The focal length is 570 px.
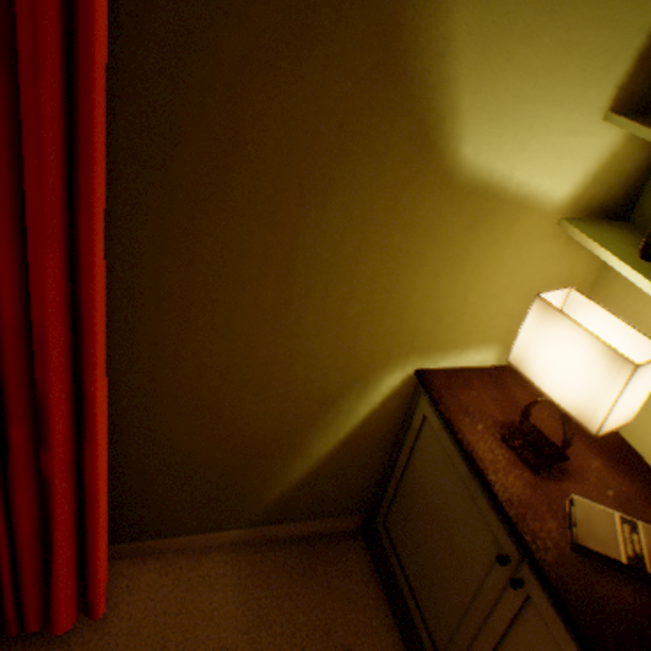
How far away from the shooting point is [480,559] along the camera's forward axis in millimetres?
1563

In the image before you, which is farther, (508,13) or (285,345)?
(285,345)

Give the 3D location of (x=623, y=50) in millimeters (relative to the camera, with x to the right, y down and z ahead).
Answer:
(717, -667, 1319)

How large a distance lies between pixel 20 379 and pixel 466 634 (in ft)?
4.27

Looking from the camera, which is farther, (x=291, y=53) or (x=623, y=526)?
(x=623, y=526)

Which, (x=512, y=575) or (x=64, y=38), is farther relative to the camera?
(x=512, y=575)

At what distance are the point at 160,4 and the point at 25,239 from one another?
0.50 meters

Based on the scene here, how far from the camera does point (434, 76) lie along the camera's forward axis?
1.22 m

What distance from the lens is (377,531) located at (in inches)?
83.8

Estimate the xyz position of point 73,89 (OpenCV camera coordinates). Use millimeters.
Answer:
(-417, -391, 879)

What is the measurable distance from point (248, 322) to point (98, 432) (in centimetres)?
44

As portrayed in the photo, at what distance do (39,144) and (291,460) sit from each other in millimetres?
1287

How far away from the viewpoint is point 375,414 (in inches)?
73.7

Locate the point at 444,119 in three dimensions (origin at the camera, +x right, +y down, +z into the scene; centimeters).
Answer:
(28, -49, 130)

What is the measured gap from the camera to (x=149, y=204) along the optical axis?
47.9 inches

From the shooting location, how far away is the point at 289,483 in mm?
1958

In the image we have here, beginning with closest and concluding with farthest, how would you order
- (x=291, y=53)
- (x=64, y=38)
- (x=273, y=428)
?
(x=64, y=38)
(x=291, y=53)
(x=273, y=428)

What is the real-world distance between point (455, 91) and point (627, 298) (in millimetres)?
852

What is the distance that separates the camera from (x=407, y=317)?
1.65 m

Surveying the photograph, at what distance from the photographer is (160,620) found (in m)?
1.82

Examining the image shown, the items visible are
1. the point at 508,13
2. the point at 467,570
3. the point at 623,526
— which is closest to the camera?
the point at 508,13

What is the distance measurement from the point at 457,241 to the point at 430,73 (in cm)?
47

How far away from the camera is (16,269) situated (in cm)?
102
